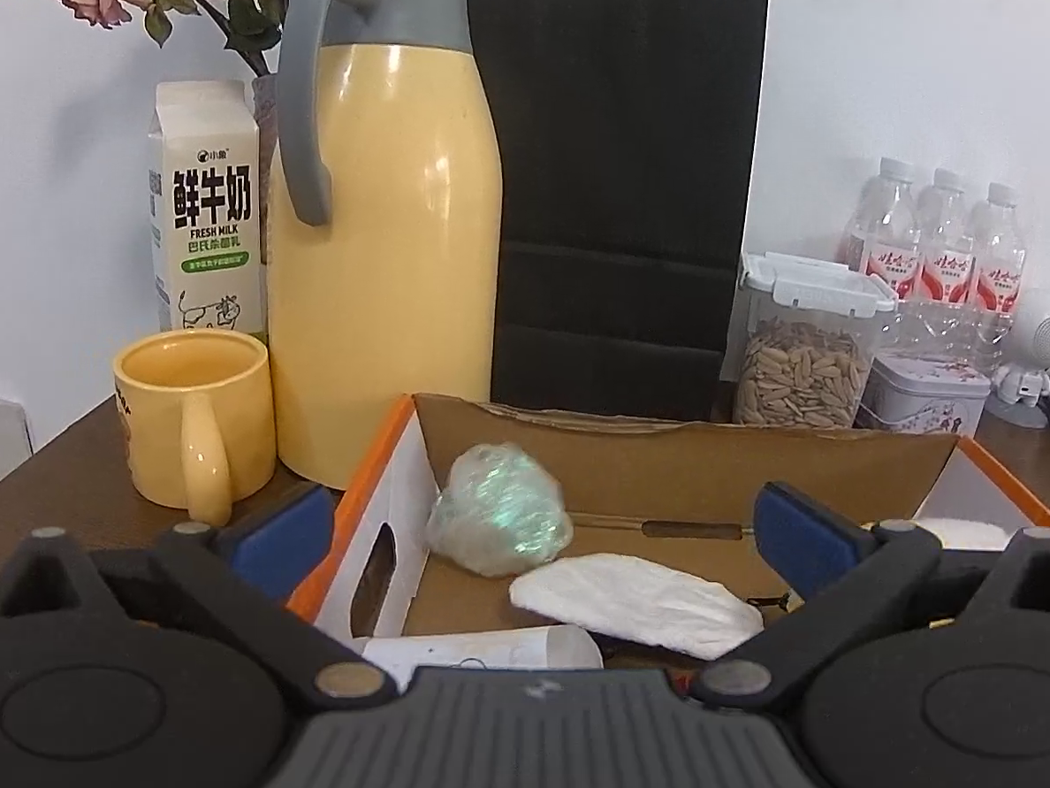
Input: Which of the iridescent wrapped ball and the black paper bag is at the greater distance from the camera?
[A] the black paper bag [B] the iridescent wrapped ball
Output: [A]
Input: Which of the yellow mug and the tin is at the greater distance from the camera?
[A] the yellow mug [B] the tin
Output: [B]
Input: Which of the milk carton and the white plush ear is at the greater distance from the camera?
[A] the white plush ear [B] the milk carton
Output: [B]
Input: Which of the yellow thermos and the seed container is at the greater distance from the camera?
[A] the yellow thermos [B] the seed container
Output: [B]
